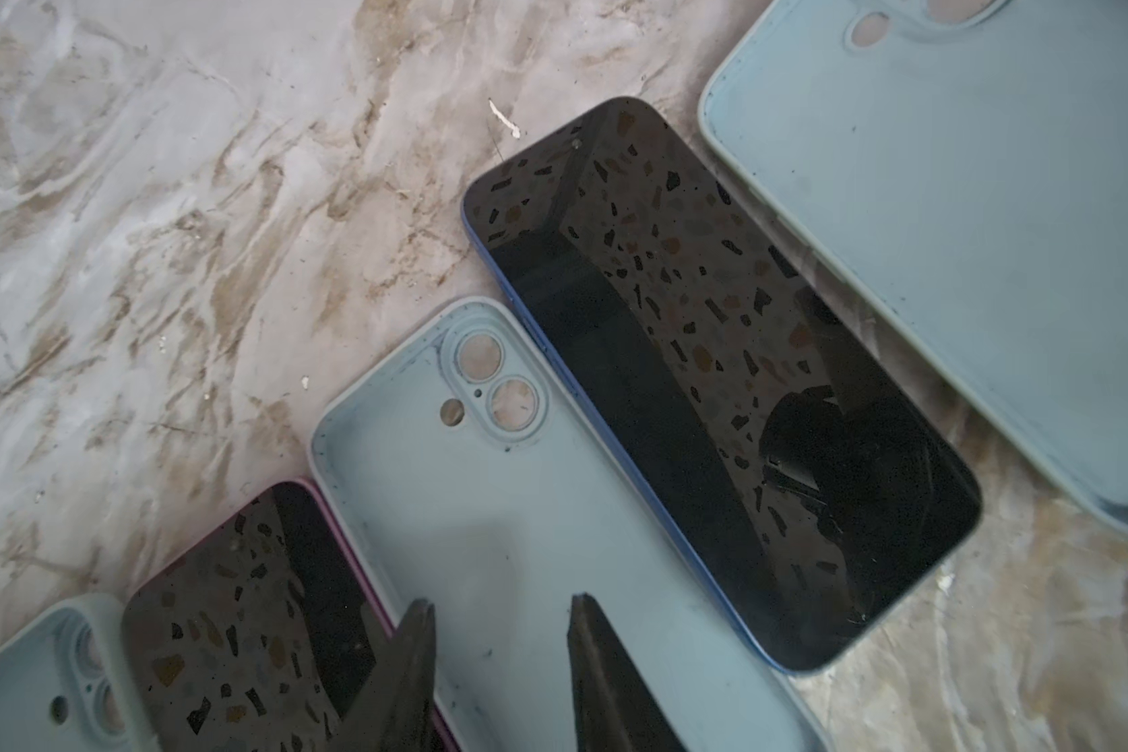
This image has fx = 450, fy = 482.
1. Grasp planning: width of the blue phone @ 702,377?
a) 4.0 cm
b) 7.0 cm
b
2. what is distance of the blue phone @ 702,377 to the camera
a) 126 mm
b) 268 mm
a
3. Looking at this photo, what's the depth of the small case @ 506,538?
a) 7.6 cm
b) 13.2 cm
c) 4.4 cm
b
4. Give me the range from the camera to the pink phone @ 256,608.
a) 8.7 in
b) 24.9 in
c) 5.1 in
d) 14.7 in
c
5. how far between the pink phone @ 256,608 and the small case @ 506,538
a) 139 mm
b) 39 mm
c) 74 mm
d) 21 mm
c
